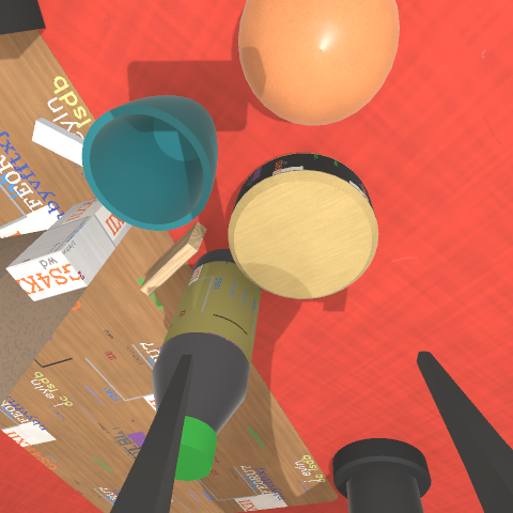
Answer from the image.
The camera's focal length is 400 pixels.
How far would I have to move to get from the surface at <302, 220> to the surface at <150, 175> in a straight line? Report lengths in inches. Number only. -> 3.4
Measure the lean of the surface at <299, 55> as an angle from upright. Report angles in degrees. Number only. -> 80
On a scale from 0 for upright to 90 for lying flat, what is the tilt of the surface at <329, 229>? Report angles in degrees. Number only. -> 90
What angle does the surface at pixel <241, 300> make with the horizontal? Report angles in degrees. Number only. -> 90
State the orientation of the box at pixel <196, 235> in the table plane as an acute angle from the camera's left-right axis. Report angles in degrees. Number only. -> 47
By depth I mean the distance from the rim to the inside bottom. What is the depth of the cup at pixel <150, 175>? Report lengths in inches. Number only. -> 2.4
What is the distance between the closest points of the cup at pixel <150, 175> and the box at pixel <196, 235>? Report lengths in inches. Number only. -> 1.3
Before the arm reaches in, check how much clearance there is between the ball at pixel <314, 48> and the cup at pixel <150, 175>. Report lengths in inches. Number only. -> 1.0
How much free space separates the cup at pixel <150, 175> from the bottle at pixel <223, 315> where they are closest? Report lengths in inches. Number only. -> 2.0
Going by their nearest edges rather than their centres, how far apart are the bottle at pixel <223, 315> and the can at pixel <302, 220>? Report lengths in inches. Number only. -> 0.2
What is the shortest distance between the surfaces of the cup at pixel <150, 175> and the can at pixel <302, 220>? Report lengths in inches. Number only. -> 0.8
